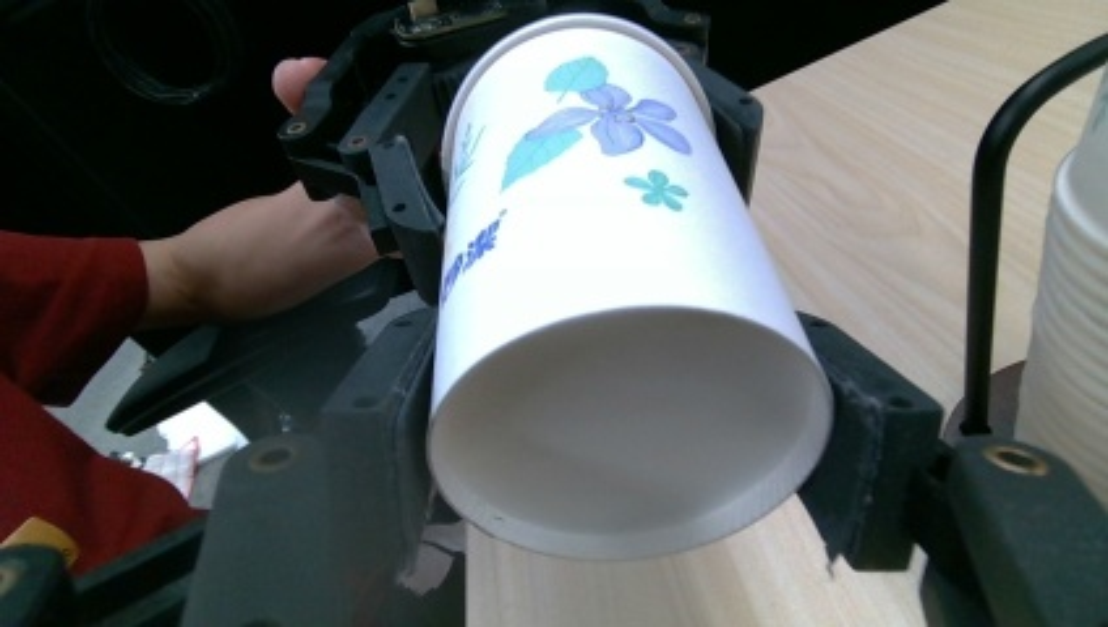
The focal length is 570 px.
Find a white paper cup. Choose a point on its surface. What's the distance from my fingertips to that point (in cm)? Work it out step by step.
Where the fingertips would meet: pixel (597, 345), depth ≈ 11.2 cm
White paper cup: pixel (633, 398), depth ≈ 6.2 cm
Ahead = object depth - fingertip depth = 6.2 - 11.2 = -5.0 cm
Right of the fingertips ≈ 0.0 cm
Down from the fingertips ≈ 0.3 cm
Distance = √(ahead² + right² + down²) = √((-5.0)² + 0.0² + 0.3²) = 5.0 cm
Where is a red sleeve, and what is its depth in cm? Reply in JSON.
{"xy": [71, 280], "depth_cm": 36.1}
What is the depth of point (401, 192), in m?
0.117
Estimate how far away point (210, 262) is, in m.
0.393
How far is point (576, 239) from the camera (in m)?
0.061
